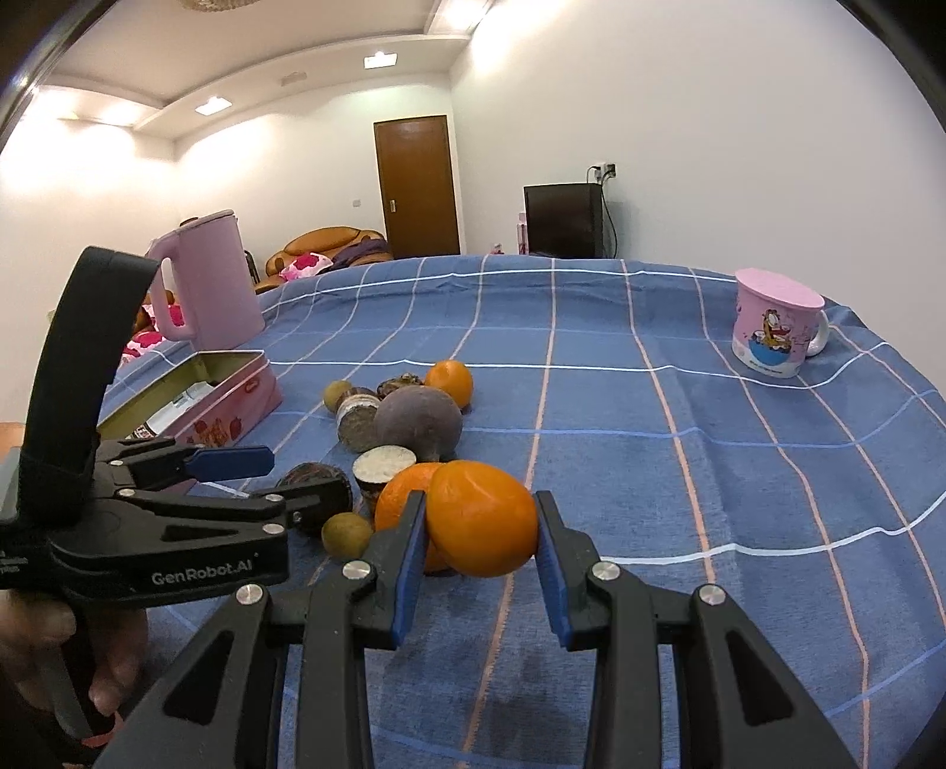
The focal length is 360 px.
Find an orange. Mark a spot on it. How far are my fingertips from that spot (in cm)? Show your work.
Where the fingertips would meet: pixel (480, 507), depth ≈ 12.9 cm
Orange: pixel (482, 518), depth ≈ 9.6 cm
Ahead = object depth - fingertip depth = 9.6 - 12.9 = -3.3 cm
Right of the fingertips ≈ 0.0 cm
Down from the fingertips ≈ -0.6 cm
Straight-line distance = √(ahead² + right² + down²) = √((-3.3)² + 0.0² + (-0.6)²) = 3.4 cm
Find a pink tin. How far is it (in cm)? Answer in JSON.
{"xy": [249, 394], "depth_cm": 25.9}
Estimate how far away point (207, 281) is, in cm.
40.6
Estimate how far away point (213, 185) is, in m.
2.88
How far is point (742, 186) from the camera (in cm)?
73.6
